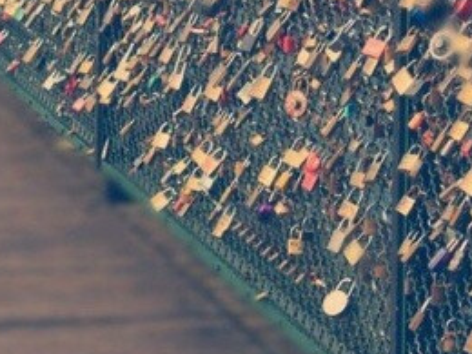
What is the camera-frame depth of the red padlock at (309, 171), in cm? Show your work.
Edges: (314, 151), (306, 192)
Actual size across the line of sight ≈ 10.9 cm
Size in the image = √((314 - 306)² + (192 - 151)²) = 42 px
Focal length ≈ 2580 px
Depth = focal length · actual size / size in the image = 2580 · 10.9 / 42 = 669.6 cm
